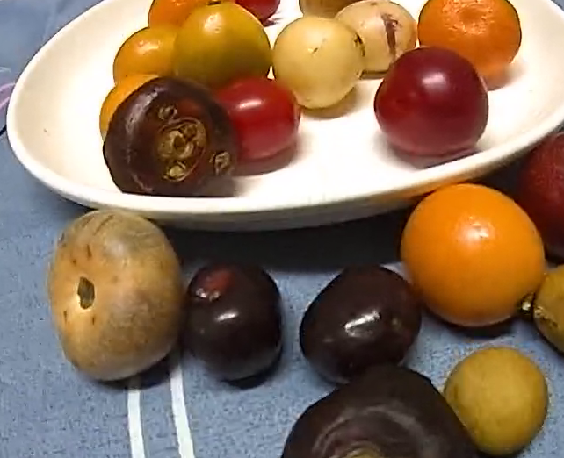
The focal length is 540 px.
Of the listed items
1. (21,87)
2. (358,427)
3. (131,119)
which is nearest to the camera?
(358,427)

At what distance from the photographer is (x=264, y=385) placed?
14.0 centimetres

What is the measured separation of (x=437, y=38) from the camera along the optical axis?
8.31 inches

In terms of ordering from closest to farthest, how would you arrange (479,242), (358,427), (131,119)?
(358,427)
(479,242)
(131,119)

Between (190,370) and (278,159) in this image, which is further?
(278,159)

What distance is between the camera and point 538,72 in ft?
0.71

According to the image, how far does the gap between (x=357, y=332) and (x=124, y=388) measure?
7.0 cm

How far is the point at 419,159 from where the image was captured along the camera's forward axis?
0.19 metres

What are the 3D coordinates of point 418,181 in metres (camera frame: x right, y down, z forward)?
(0.036, -0.013, 0.141)

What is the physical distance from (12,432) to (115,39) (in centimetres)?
21.6

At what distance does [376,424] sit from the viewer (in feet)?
0.35

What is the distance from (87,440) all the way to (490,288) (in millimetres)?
116

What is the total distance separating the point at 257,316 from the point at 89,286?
0.154ft

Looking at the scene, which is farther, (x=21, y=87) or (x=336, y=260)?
(x=21, y=87)

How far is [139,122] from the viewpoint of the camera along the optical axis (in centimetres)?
16.0

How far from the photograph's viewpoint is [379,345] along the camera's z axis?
12.3 centimetres

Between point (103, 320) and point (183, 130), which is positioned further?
point (183, 130)

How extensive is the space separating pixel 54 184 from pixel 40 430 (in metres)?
0.07

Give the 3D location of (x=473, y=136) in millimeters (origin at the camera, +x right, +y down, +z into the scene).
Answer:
(62, -32, 170)

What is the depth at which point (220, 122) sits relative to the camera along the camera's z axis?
0.551 feet

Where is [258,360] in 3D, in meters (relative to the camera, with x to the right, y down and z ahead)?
(-0.006, 0.033, 0.133)

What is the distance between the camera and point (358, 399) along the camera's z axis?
0.11 metres
